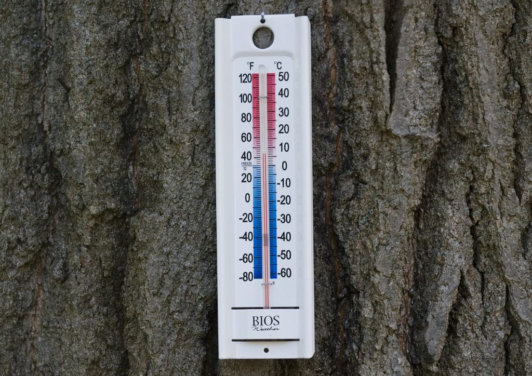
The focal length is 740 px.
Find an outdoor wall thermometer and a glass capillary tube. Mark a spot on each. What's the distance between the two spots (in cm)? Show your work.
Outdoor wall thermometer: pixel (265, 189), depth: about 47.8 cm
Glass capillary tube: pixel (265, 178), depth: about 47.8 cm
Gap in the image plane: about 0.7 cm
Depth gap = 47.8 - 47.8 = 0.0 cm
Distance = sqrt(gap in the image plane^2 + depth gap^2) = sqrt(0.7^2 + 0.0^2) = 0.7 cm
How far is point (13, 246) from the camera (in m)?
0.482
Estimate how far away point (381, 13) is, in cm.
46.0
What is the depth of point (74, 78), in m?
0.475
